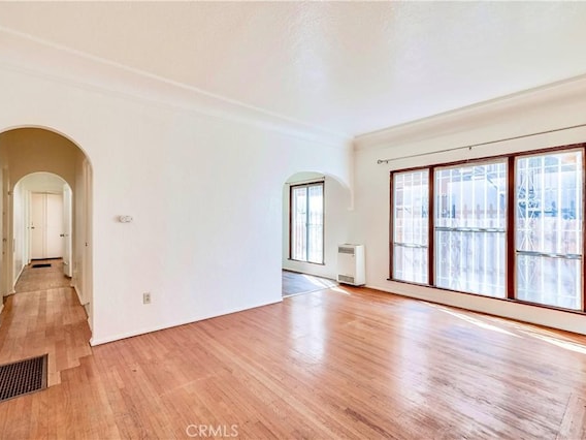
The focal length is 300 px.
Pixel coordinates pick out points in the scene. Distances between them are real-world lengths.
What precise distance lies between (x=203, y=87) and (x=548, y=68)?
12.2 feet

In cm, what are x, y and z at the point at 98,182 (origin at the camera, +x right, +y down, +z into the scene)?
(-212, -41, 323)

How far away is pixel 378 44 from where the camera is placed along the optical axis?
2.66 meters

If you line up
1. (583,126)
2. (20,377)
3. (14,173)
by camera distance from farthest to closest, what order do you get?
(14,173) > (583,126) > (20,377)

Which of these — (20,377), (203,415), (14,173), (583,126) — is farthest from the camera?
(14,173)

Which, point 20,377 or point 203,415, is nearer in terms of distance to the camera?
point 203,415

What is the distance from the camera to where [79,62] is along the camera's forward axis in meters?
2.85

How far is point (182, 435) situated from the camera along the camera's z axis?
1896 millimetres

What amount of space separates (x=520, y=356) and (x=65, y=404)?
403 cm

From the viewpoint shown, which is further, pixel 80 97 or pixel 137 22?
pixel 80 97

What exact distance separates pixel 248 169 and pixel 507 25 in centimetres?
327

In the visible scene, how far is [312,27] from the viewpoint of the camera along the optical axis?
2426 millimetres

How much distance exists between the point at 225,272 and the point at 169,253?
855mm

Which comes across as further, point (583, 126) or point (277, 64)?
point (583, 126)

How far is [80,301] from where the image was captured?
4.82m

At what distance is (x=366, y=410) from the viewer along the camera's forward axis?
2.16 metres

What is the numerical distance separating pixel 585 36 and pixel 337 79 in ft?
7.01

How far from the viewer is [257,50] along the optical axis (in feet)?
8.96

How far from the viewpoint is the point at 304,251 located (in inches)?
301

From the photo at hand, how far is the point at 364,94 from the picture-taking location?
3749mm

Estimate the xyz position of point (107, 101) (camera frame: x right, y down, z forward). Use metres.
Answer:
(-2.04, -1.30, 3.28)

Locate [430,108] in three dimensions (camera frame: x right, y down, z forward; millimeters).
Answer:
(1948, -1571, 4278)

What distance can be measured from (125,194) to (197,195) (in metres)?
0.87
